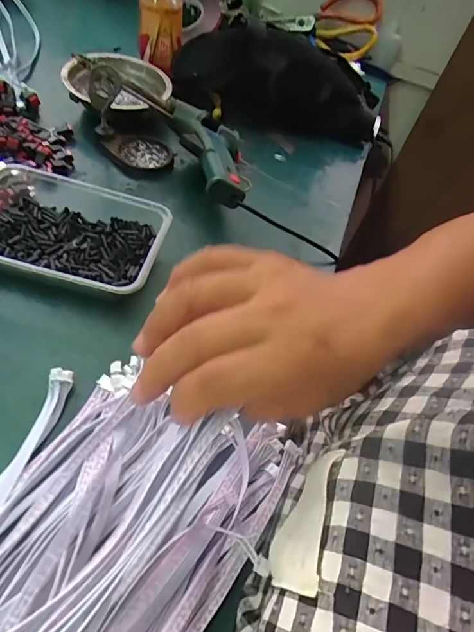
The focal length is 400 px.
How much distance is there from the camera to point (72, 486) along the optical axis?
9.75 inches

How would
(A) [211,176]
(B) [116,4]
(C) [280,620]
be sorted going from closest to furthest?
(C) [280,620]
(A) [211,176]
(B) [116,4]

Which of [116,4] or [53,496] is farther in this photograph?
[116,4]

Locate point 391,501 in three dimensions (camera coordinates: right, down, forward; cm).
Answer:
(5.8, 7.0, 15.2)

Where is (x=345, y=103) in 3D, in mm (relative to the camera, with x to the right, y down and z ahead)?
(141, -275, 523)

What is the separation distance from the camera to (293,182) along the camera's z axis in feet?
1.616

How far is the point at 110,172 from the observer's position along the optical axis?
0.448 m

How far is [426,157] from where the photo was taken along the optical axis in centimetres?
77.2

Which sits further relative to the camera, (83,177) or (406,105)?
(406,105)

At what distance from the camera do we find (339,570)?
5.67 inches

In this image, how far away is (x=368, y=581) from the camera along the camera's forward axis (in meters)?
0.138

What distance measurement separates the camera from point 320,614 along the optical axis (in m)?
0.137

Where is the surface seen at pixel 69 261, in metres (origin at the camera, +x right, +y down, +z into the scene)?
(-0.147, -0.048, 0.356)

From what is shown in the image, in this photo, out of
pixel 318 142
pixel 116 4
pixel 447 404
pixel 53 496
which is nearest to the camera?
pixel 447 404

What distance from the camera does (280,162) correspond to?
509mm

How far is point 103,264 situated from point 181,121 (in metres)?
0.188

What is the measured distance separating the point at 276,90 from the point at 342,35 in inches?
6.10

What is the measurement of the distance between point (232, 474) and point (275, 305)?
5.88 inches

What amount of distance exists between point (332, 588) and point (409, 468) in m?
0.051

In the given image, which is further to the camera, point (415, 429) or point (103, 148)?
point (103, 148)

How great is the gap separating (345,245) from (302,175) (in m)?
0.472

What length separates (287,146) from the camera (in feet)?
1.711

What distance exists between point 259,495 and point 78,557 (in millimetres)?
115
